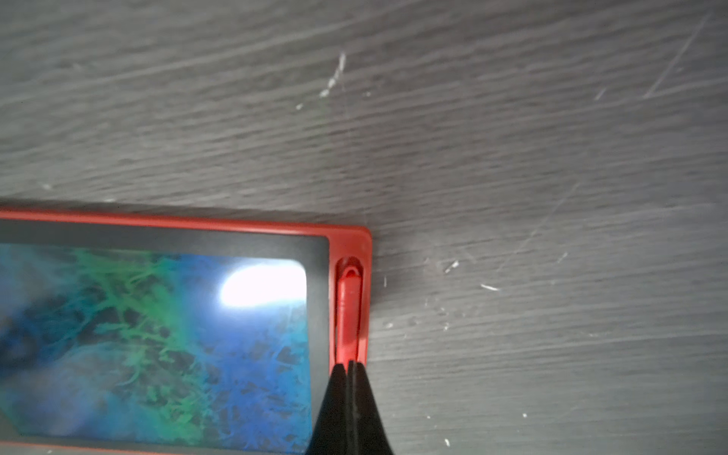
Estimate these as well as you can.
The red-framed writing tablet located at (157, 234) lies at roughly 9.2 cm from the camera.
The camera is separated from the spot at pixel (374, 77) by 7.2 cm.
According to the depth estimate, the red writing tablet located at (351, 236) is 8.9 cm from the camera.
